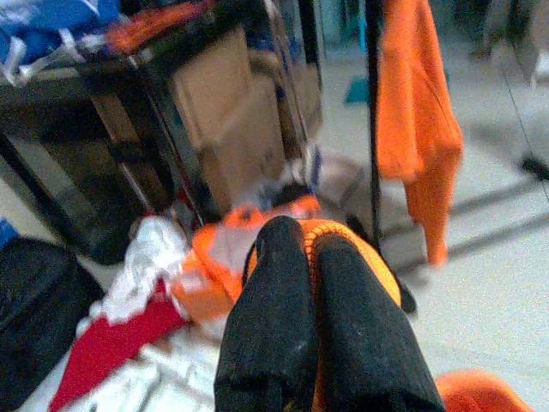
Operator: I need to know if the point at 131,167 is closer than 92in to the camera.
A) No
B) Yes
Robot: B)
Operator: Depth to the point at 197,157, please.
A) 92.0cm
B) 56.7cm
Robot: A)
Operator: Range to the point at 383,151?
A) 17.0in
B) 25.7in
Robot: B)
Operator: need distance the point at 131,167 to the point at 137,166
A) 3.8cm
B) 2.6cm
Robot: B)
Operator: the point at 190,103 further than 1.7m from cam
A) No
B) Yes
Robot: A)
